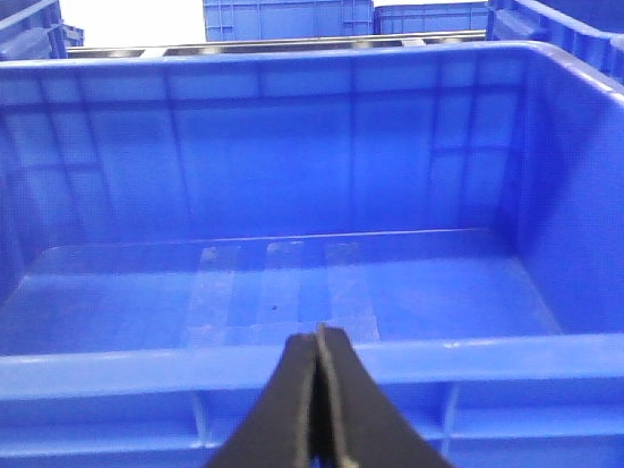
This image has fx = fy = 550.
Q1. How far does the box at <288, 256> lie from the point of view of this shot?
A1. about 44.7 cm

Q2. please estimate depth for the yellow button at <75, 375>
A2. I don't see any yellow button in this image.

Q3. please estimate depth for the spot at <63, 92>
A3. about 40.4 cm

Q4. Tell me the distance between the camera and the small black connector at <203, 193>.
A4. There isn't a small black connector in this view.

